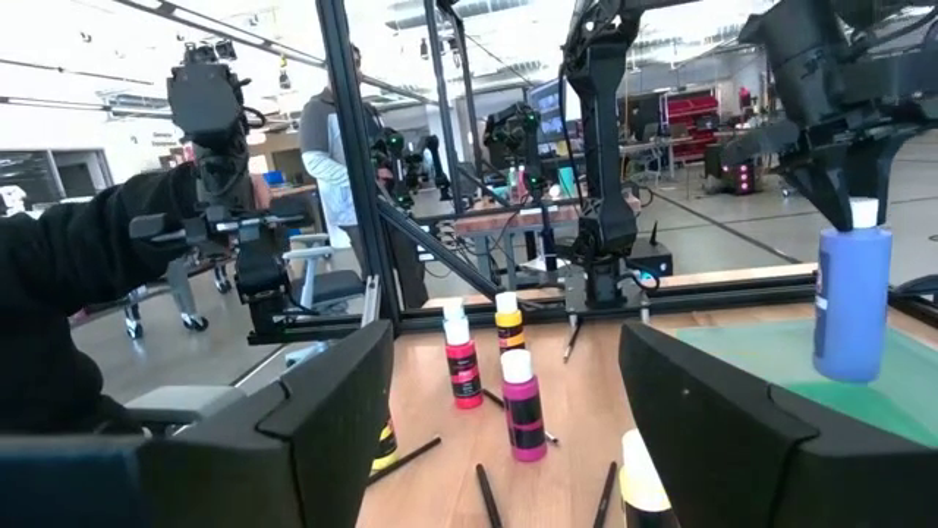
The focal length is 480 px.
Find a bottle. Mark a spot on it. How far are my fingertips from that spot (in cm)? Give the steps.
Where the fingertips would meet: pixel (513, 342), depth: about 10.9 cm
Bottle: pixel (850, 295), depth: about 40.8 cm
Forward = object depth - fingertip depth = 40.8 - 10.9 = 29.9 cm
Right of the fingertips: about 32.1 cm
Down from the fingertips: about 1.2 cm
Total distance = sqrt(forward^2 + right^2 + down^2) = sqrt(29.9^2 + 32.1^2 + 1.2^2) = 43.9 cm
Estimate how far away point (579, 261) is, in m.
0.765
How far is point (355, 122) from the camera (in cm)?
74.5
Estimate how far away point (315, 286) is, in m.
2.510
